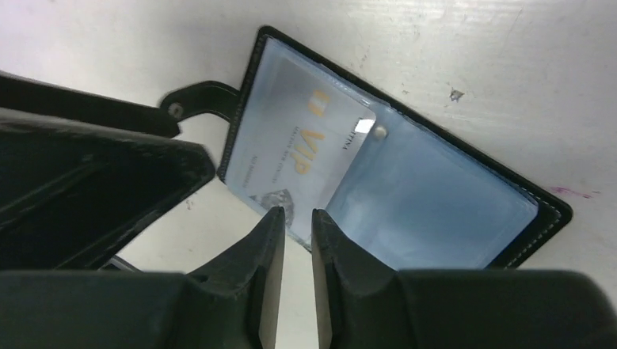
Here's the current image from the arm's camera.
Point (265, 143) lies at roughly 0.19 m from the camera.
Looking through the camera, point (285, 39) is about 0.17 m away.
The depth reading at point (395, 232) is 0.16 m.
